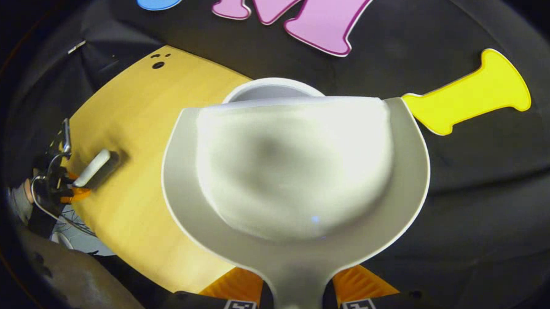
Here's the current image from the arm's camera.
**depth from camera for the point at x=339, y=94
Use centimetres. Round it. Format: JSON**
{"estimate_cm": 46}

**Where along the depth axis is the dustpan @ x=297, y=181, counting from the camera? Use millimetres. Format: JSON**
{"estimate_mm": 166}

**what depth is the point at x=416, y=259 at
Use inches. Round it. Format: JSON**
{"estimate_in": 20}

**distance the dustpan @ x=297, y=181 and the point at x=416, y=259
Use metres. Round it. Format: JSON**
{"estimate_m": 0.74}

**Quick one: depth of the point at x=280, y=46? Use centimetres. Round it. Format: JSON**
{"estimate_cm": 41}

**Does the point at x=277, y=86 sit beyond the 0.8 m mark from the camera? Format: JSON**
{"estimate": false}

